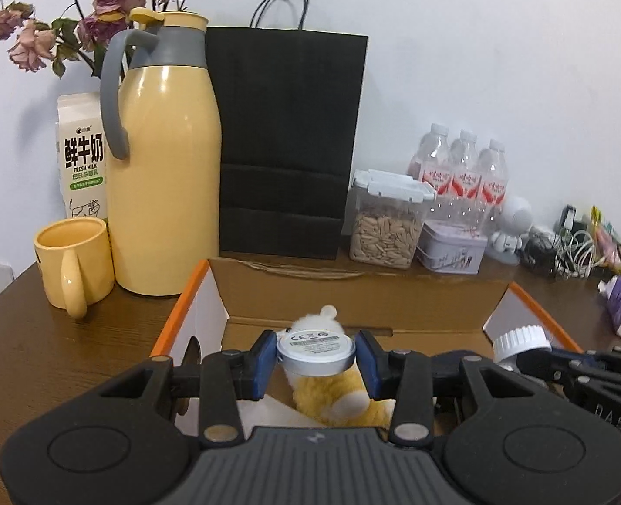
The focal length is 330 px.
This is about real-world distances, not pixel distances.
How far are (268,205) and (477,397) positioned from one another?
0.415 m

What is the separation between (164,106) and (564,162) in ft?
2.538

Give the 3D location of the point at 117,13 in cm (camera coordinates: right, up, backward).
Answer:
(-22.8, 28.1, -25.3)

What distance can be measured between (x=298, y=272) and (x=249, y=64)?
294mm

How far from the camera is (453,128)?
528 mm

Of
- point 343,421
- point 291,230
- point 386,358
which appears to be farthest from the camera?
point 291,230

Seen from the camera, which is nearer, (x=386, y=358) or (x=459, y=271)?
(x=386, y=358)

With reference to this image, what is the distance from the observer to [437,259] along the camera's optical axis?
479 mm

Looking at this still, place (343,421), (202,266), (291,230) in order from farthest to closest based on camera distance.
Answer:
1. (291,230)
2. (202,266)
3. (343,421)

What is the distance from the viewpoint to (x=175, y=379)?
9.0cm

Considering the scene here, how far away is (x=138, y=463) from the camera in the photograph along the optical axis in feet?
0.146

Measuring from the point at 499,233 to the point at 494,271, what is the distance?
10.5 cm

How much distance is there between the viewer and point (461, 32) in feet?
1.469

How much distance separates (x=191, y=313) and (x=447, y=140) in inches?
20.23

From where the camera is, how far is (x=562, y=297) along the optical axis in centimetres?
45.5

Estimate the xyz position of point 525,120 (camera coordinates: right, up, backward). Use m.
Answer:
(0.435, 0.273, -0.518)

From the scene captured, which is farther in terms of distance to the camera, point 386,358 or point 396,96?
point 396,96

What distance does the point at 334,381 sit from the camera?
188 millimetres

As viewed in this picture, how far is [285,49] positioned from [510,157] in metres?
0.478

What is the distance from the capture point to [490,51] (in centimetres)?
46.1

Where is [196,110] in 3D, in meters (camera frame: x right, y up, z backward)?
(-0.117, 0.145, -0.296)

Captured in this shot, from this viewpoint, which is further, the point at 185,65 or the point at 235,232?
the point at 235,232

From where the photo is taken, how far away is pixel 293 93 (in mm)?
398
